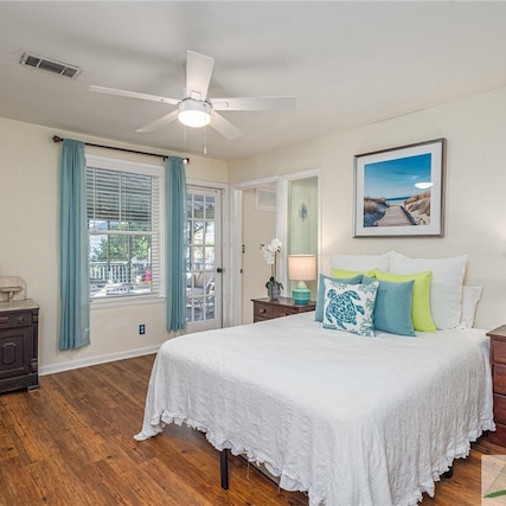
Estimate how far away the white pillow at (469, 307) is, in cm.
287.7
